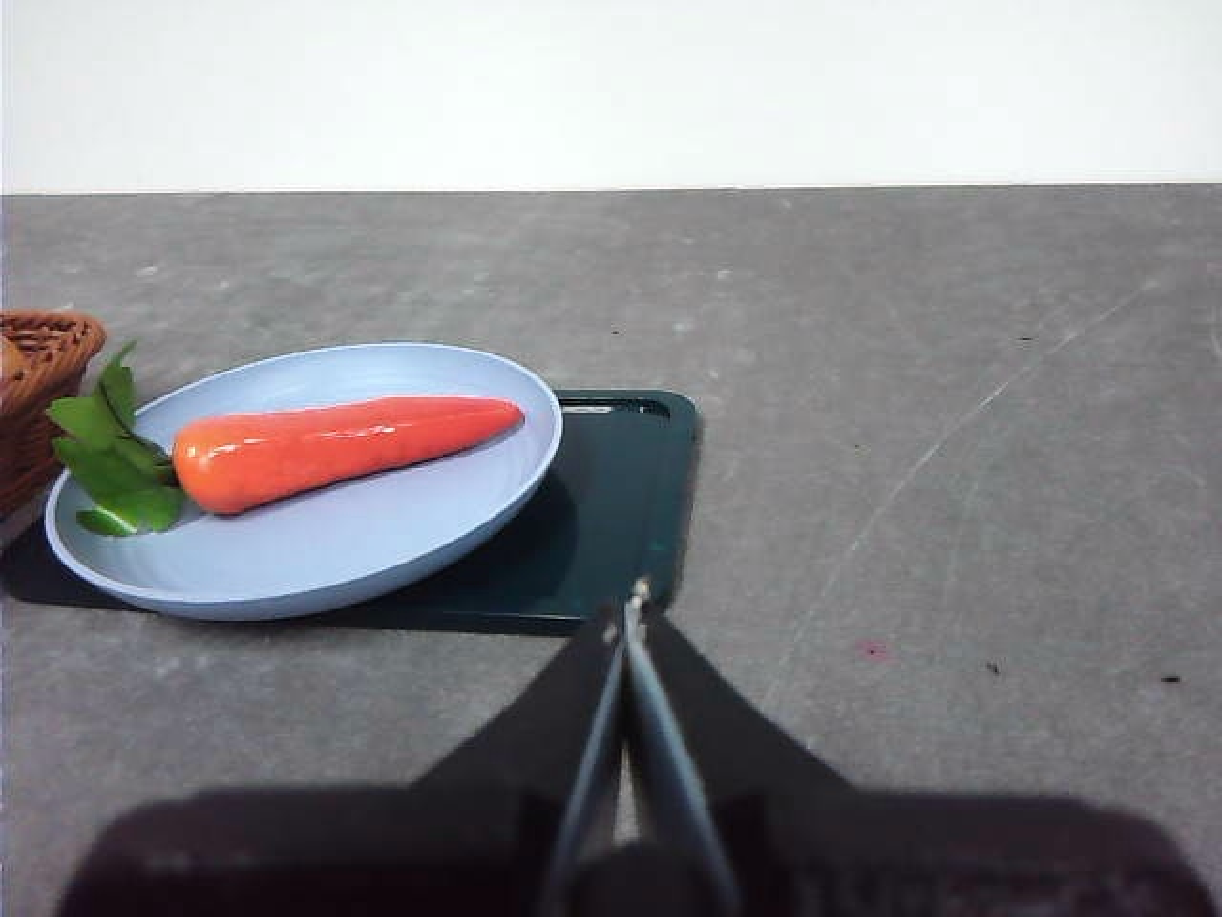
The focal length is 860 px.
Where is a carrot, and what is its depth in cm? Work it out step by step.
Pixel: (239, 463)
Edge pixels: (175, 470), (496, 434)
Size in pixels = sqrt((496 - 175)^2 + (470 - 434)^2) = 323 px
Physical size ≈ 12.7 cm
Depth = focal length * physical size / size in pixels = 860 * 12.7 / 323 = 33.8 cm
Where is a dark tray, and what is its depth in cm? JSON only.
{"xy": [604, 524], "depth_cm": 34.7}
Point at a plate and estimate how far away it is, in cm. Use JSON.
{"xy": [346, 543], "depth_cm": 33.6}
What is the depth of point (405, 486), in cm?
36.7
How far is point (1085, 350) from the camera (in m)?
0.45
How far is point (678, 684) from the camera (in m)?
0.10
